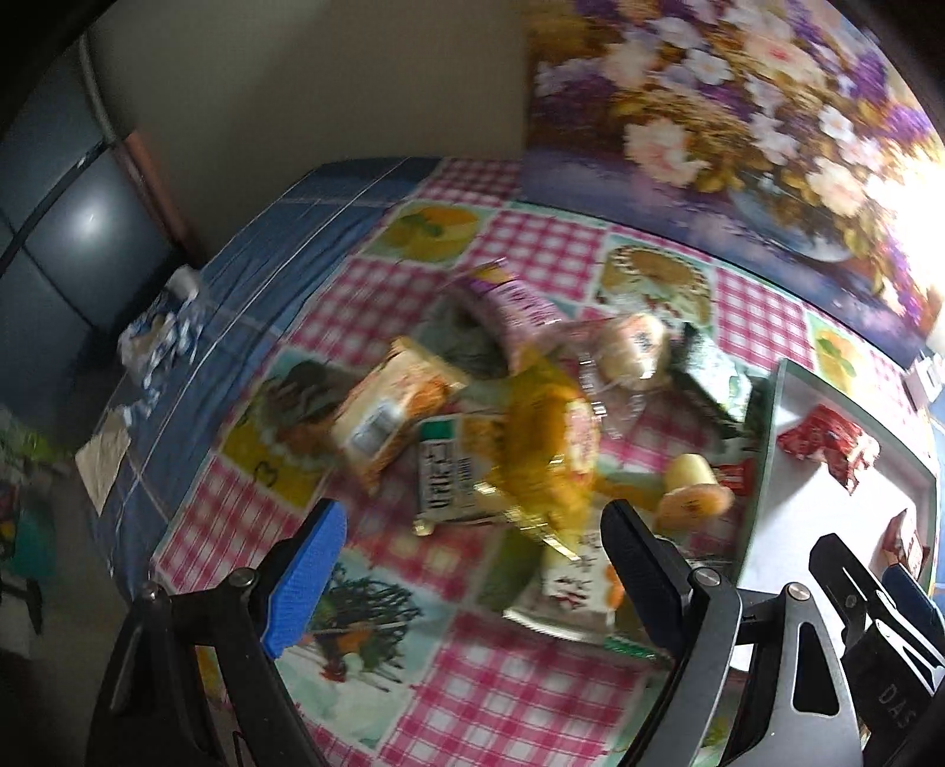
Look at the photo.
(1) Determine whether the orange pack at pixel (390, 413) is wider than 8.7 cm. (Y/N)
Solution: N
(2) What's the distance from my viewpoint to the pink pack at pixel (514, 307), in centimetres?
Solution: 25.2 cm from the camera.
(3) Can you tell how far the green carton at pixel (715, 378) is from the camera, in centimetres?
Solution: Approximately 20.4 cm.
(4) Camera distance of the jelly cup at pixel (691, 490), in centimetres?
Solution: Approximately 17.1 cm.
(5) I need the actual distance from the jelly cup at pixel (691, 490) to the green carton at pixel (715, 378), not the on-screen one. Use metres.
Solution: ~0.085 m
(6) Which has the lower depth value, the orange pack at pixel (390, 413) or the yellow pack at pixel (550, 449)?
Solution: The closer one is the yellow pack.
